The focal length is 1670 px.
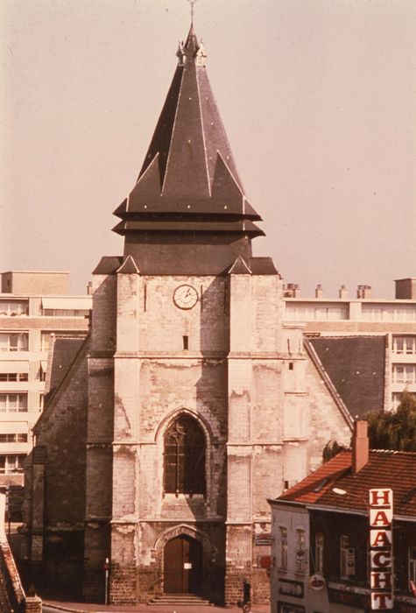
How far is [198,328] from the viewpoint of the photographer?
64.8 meters

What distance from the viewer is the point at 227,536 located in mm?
63344

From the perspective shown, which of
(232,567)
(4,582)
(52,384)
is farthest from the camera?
(52,384)

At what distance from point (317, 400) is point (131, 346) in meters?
12.2

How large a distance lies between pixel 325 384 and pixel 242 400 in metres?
9.98

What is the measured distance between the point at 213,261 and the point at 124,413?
683 cm

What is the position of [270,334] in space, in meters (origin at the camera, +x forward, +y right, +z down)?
(64.50, 2.40, 1.06)

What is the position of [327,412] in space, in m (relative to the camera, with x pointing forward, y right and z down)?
(73.31, 5.22, 4.66)

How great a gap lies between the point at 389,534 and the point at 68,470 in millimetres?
25372

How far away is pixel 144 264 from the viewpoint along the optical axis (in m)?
64.8

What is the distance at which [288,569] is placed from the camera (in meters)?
54.3

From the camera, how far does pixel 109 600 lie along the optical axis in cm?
6303

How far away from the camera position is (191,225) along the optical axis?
6488 centimetres

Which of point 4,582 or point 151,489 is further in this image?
point 151,489

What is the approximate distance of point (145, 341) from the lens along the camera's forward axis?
212 feet

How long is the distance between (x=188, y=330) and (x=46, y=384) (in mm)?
16400

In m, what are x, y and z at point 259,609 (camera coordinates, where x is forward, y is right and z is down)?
(61.75, 1.91, 11.16)

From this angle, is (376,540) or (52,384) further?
(52,384)

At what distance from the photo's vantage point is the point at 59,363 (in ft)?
260

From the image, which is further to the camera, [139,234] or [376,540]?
[139,234]

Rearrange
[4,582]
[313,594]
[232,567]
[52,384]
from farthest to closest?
[52,384]
[232,567]
[313,594]
[4,582]

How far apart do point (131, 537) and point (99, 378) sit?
6244mm

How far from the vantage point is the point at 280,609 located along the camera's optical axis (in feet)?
179
